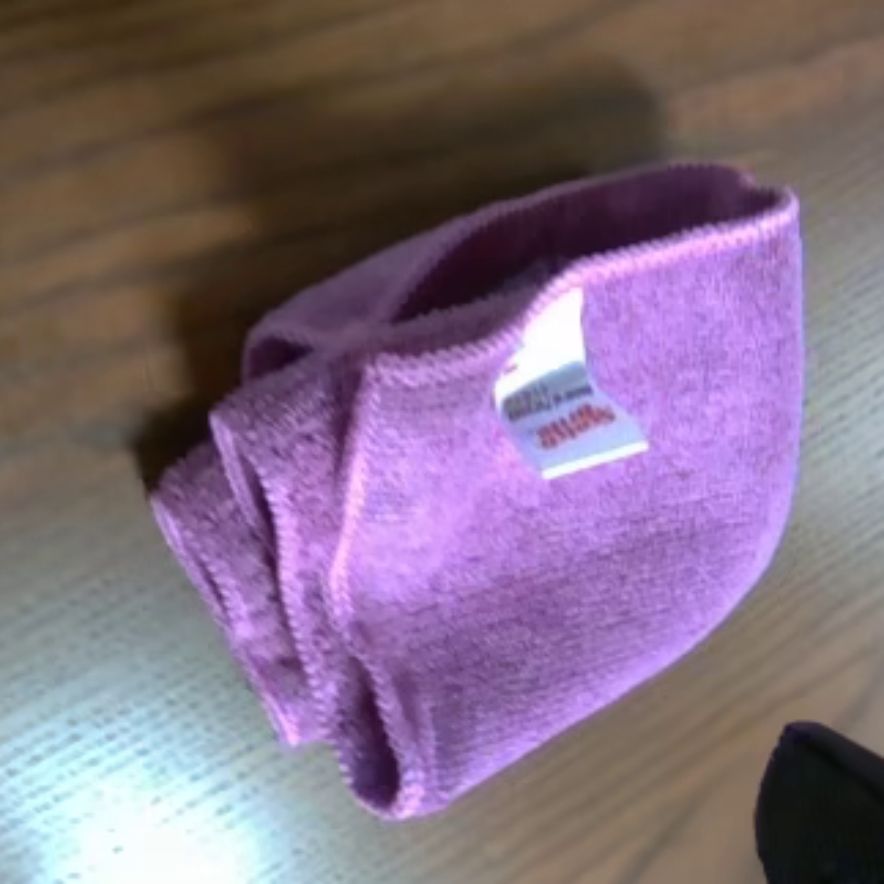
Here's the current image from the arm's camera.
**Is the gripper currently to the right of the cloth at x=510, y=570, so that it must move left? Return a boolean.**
false

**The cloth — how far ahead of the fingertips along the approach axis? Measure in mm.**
91 mm

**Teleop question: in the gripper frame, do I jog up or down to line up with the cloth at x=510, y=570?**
down

